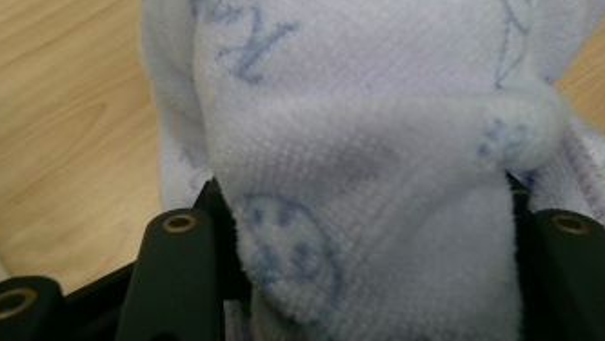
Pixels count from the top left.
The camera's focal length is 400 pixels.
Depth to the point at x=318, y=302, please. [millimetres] 66
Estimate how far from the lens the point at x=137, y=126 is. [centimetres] 21.1
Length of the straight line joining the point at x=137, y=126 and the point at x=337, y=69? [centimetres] 17.6
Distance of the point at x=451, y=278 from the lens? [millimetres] 66
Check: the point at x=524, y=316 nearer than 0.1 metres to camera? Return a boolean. true
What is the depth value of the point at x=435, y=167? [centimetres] 6.3
